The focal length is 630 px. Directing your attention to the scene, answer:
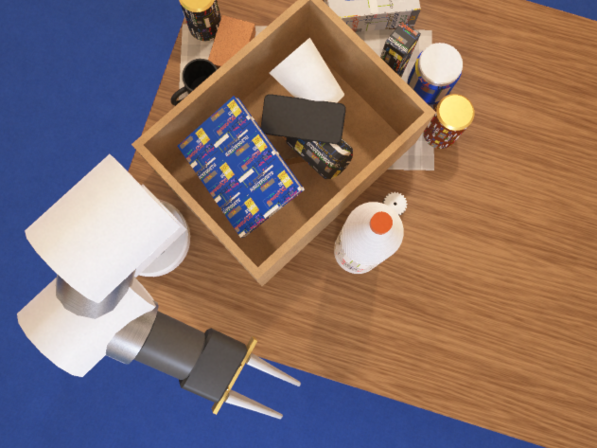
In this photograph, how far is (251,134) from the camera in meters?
1.027

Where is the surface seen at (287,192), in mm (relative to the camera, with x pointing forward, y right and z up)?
(1012, -18, 51)

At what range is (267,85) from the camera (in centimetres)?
120.9

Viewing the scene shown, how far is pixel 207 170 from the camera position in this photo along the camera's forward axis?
3.460 feet

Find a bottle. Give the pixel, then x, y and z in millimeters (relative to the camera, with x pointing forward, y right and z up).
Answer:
(368,238), at (890, 99, -20)

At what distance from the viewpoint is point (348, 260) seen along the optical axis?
1.034m

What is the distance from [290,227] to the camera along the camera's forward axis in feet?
3.821

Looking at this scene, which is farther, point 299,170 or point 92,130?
point 92,130

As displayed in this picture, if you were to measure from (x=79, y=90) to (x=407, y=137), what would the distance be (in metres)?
1.332

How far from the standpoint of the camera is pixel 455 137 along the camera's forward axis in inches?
44.46

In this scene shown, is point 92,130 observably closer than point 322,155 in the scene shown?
No

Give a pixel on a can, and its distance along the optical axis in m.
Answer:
(448,121), 1.078 m

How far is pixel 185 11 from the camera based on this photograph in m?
1.123

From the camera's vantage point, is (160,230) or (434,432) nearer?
(160,230)

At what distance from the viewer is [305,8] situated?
107.3 cm

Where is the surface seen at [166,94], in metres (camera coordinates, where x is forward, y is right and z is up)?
(1.208, -0.255, 0.250)

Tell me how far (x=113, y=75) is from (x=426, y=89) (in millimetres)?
1209

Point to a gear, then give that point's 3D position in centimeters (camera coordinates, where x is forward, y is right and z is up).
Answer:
(395, 203), at (116.3, 18.1, 3.9)

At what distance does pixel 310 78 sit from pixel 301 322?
43.3cm

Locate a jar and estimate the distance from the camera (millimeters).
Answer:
(435,72), 1113 millimeters

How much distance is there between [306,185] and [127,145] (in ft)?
3.189
